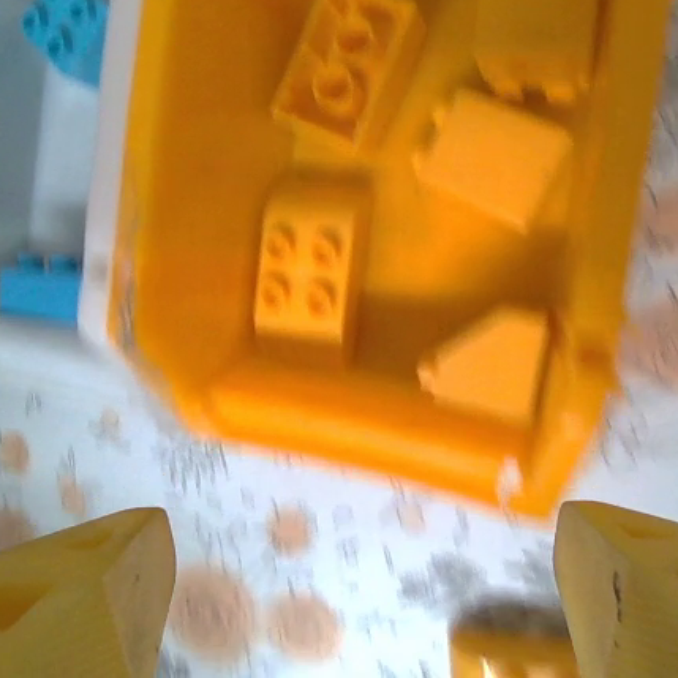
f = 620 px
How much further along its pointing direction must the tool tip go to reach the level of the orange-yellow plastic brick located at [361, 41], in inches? That'd be 5.6 inches.
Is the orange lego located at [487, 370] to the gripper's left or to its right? That's right.
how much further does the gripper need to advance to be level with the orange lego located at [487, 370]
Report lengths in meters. 0.081 meters or so.
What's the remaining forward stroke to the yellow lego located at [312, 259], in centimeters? Estimated 11.6 centimeters.
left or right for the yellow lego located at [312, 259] Left, no doubt.
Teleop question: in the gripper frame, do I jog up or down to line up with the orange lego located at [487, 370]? Go down.
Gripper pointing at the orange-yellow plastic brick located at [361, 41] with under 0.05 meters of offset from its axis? Nope
